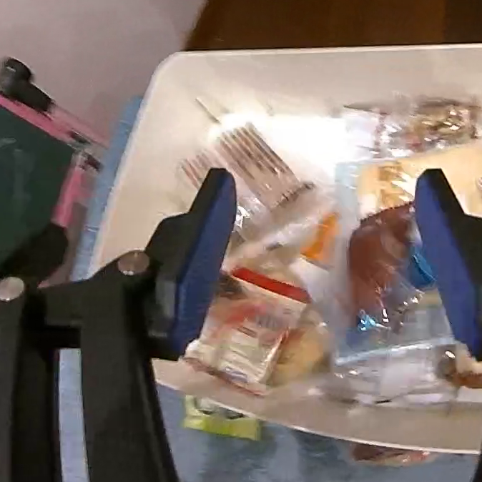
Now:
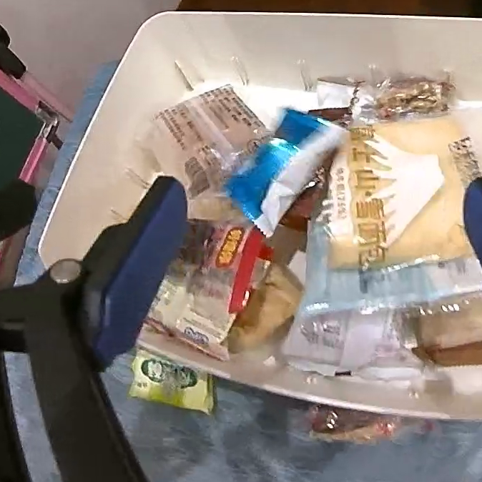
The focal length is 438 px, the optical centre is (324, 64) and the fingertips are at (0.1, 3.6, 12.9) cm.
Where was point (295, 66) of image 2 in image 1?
[320, 95]
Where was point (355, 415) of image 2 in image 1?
[391, 449]
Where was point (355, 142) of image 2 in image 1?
[382, 183]
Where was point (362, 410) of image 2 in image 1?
[396, 448]
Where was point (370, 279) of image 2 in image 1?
[401, 320]
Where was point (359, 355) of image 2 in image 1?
[396, 387]
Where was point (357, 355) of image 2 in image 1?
[394, 387]
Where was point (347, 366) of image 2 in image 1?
[386, 395]
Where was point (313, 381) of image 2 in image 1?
[353, 410]
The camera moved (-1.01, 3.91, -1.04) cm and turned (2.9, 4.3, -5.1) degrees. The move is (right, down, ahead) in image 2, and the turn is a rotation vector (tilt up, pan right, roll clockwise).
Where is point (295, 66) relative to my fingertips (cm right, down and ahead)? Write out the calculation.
In image 1: (320, 95)
Lens distortion: small
With the camera's turn undone = (320, 95) rotated by (-2.9, -4.3, 5.1) degrees = (283, 116)
Disparity in y = 116 - 66 = 50 px
Pixels from centre = 116 - 64 = 52 px
Depth = (focal length * move down - pixels from centre * move ahead) / disparity = (438 * 3.91 - 52 * (-1.04)) / 50 = (1712.58 - (-54.08)) / 50 = 1766.66 / 50 = 35.3 cm
Right of the camera = (x - centre x) * depth / focal length = (295 - 324) * 35.3 / 438 = -2.3 cm
Down from the camera = (y - centre y) * depth / focal length = (66 - 64) * 35.3 / 438 = 0.2 cm
Offset = (right, down, depth) - fingertips = (-2.3, 0.2, 35.3) - (0.1, 3.6, 12.9) = (-2.4, -3.4, 22.4) cm
Would the fingertips close on that exact spot? no
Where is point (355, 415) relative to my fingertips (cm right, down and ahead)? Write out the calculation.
In image 1: (391, 449)
Lens distortion: too large to triangulate
Depth by eye ≈ 17.7 cm
Right of the camera ≈ 1.7 cm
Down from the camera ≈ 18.7 cm
Offset = (right, down, depth) - fingertips = (1.7, 18.7, 17.7) - (0.1, 3.6, 12.9) = (1.6, 15.1, 4.8) cm
Would the fingertips close on that exact spot? no
